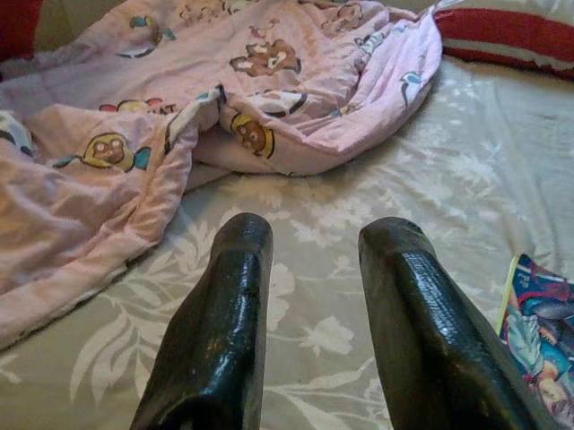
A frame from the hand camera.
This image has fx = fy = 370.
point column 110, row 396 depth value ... 13.1 in.
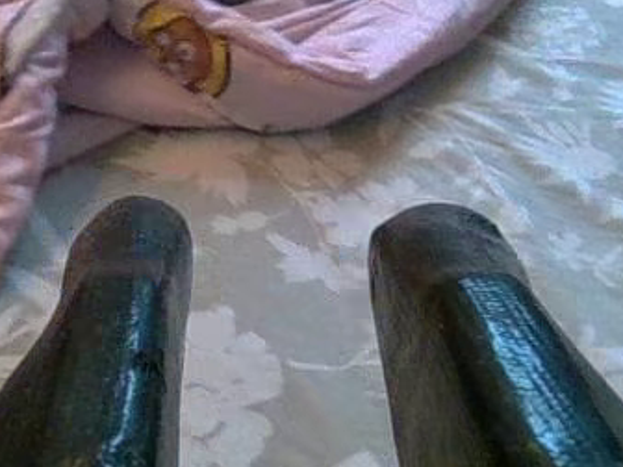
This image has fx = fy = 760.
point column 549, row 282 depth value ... 19.2 in.
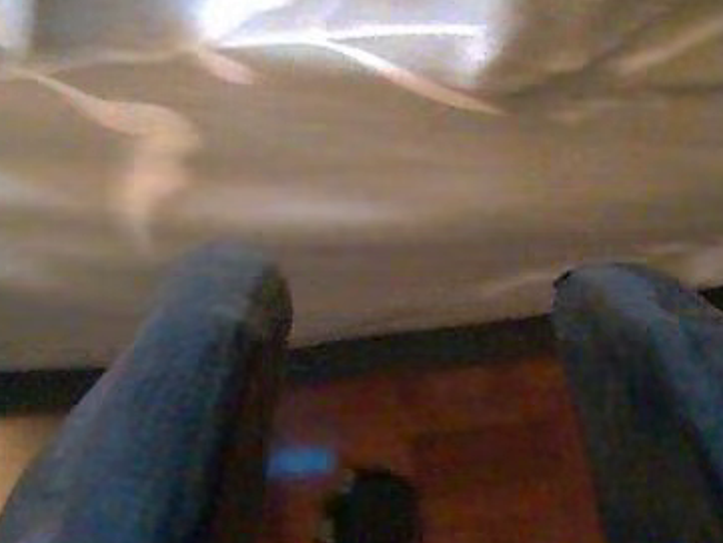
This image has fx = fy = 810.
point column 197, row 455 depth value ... 2.4 in.
